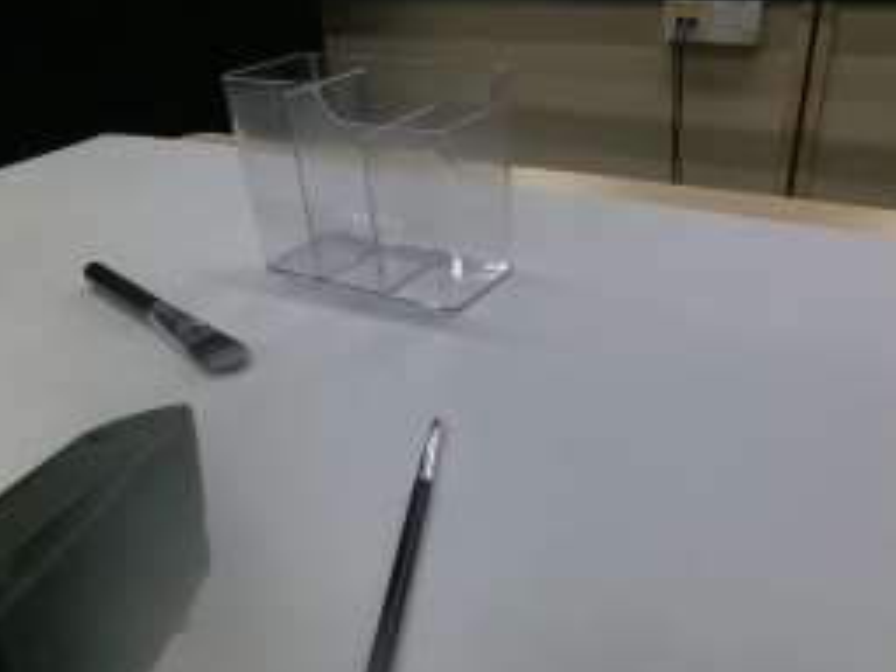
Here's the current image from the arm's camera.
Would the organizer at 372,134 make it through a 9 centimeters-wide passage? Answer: no
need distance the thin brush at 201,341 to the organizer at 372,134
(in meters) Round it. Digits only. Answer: 0.12
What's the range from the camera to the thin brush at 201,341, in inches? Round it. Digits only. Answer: 13
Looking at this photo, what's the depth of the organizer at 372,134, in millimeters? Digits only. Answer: 325
